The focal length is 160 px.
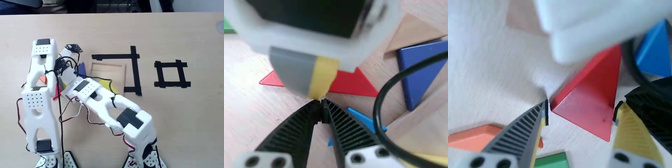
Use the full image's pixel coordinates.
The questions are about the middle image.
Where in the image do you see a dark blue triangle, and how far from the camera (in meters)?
(415, 82), 0.125 meters

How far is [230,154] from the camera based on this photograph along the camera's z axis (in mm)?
138

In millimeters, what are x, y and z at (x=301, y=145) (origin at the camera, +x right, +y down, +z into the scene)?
(-17, 34, 85)

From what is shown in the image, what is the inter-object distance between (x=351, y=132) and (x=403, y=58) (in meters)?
0.073

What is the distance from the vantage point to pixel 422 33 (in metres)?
0.125

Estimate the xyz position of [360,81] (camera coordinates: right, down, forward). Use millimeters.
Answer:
(21, 0, 127)

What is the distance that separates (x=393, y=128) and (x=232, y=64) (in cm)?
14.6

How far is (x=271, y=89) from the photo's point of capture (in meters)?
0.136

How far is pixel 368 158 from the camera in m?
0.073

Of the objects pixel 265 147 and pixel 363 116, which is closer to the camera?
pixel 265 147

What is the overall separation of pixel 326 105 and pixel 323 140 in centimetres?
3.5

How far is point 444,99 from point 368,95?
0.057 m

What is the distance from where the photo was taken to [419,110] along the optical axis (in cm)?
12.4

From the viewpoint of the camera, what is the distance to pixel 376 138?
0.087 metres

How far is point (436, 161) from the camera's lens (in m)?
0.125

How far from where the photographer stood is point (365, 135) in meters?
0.089

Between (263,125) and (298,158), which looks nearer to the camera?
(298,158)
